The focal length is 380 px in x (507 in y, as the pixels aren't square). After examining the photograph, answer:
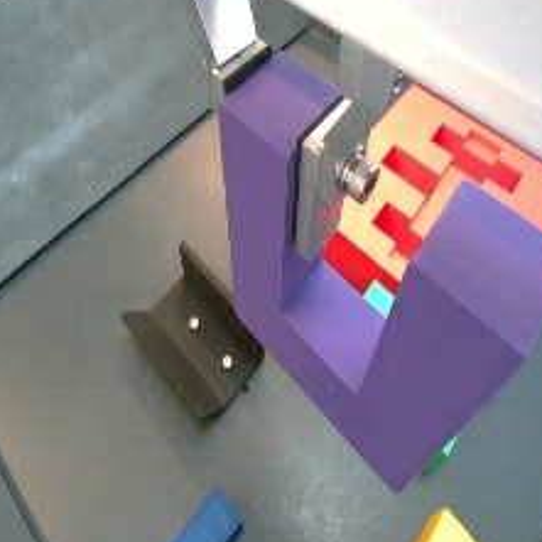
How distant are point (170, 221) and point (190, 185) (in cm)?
5.2

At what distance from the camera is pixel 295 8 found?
2.149 feet

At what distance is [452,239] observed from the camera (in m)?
0.101

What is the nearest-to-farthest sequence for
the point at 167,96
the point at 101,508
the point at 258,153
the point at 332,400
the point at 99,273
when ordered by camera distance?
the point at 258,153, the point at 332,400, the point at 101,508, the point at 99,273, the point at 167,96

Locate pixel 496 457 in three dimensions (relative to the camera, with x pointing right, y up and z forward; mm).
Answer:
(215, -133, 366)

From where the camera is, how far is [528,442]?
37.3 centimetres

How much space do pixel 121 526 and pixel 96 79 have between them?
0.398m

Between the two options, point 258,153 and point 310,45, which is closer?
point 258,153

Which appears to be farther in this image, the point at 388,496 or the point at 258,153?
the point at 388,496

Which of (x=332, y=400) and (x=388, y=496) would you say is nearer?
(x=332, y=400)

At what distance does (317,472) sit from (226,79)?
30.3 centimetres

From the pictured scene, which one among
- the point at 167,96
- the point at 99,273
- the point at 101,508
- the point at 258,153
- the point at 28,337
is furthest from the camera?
the point at 167,96

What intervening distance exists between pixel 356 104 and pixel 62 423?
379 millimetres

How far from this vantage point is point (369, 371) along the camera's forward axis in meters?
0.134

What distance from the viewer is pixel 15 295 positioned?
428 millimetres

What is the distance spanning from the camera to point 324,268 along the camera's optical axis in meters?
0.178

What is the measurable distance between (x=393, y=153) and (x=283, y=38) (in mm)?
278

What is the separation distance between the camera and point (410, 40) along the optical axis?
0.065m

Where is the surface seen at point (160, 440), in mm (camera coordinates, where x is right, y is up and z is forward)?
(-106, -123, 363)

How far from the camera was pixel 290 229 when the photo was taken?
13.5 cm

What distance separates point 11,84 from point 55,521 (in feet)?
1.187

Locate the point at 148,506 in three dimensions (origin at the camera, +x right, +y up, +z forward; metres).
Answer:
(-0.111, -0.160, 0.337)

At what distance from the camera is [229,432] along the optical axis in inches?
14.50
